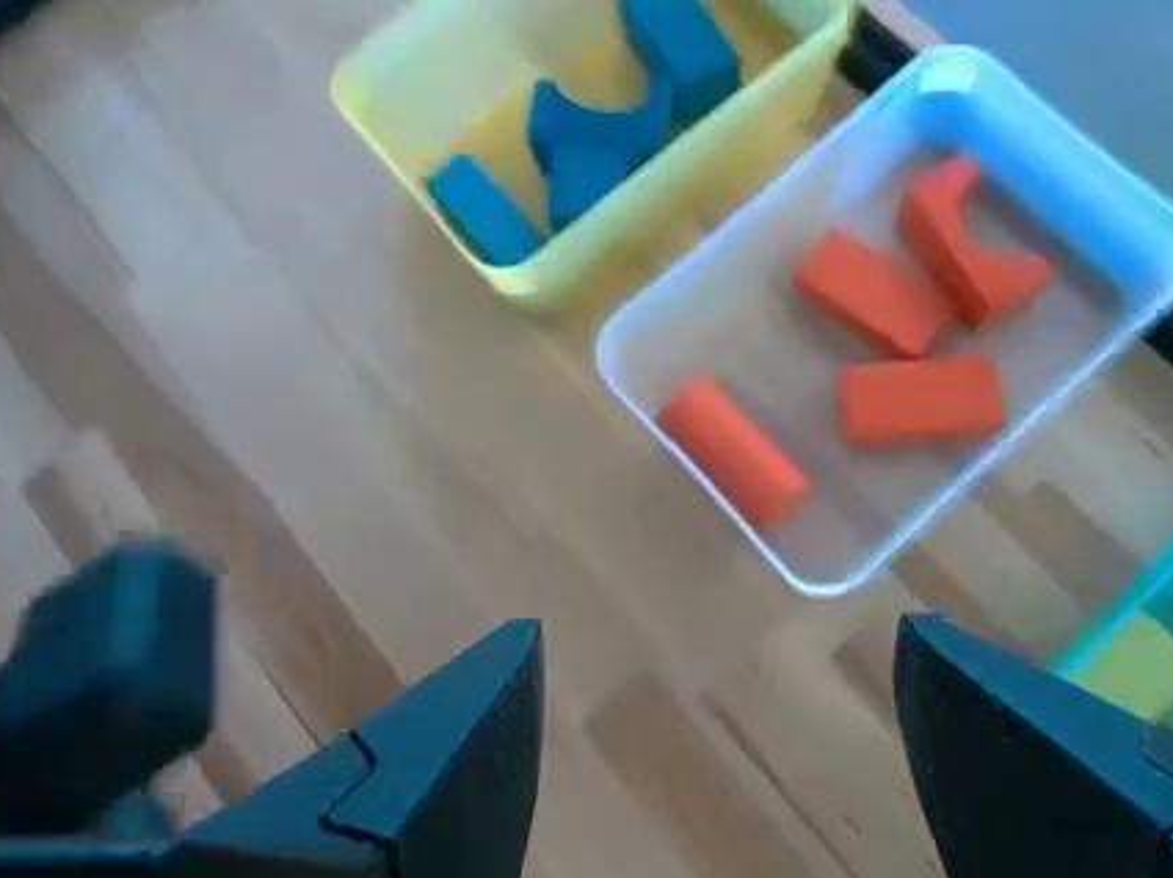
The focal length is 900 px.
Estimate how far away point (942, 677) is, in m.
0.09
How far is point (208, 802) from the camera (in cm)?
36.5
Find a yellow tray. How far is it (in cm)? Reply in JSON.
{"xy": [434, 81], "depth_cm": 39.6}
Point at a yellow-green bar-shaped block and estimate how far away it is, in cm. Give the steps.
Pixel: (1144, 672)
Endpoints: (1108, 643), (1172, 708)
Size in pixels = √((1172 - 1108)² + (708 - 643)²) = 91 px
Physical size ≈ 3.0 cm
Depth = focal length · physical size / size in pixels = 900 · 3.0 / 91 = 29.7 cm
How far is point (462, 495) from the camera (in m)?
0.38
